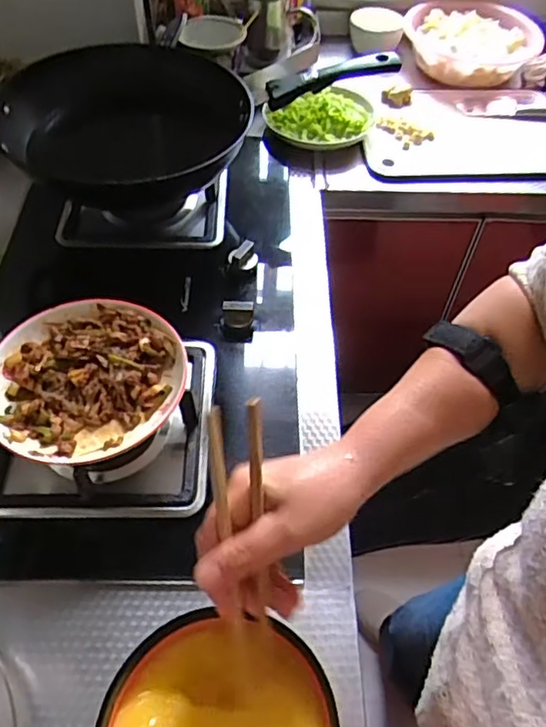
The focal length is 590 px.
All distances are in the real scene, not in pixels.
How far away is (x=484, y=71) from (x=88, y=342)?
932 mm

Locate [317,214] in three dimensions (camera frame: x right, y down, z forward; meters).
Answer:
(0.077, -0.256, 1.001)

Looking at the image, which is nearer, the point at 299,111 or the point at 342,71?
the point at 342,71

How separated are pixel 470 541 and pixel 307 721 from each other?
1.142 meters

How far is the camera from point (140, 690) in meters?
0.372

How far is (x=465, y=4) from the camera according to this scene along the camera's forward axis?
1.191 m

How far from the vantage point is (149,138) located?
90.4 centimetres

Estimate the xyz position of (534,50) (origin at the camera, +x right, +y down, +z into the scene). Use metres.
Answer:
(0.516, -0.619, 1.140)

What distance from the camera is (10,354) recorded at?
0.625 metres

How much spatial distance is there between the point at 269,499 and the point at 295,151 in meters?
0.790

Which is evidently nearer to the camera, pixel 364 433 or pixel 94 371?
pixel 364 433

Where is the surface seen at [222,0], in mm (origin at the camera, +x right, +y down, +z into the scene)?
(-99, -719, 1148)

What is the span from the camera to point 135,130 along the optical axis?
0.892 meters

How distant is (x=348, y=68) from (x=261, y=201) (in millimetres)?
240

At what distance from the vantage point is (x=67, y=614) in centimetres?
56.4

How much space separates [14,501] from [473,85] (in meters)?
1.073

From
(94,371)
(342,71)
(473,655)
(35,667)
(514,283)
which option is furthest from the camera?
(342,71)

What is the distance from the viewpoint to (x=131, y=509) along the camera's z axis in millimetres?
615

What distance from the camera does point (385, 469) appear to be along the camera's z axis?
0.374m

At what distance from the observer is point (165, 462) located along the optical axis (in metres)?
0.728

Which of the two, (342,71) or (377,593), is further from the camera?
(377,593)

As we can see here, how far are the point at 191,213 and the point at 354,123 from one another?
340 millimetres

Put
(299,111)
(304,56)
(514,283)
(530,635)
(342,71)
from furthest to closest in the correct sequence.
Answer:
1. (304,56)
2. (299,111)
3. (342,71)
4. (514,283)
5. (530,635)
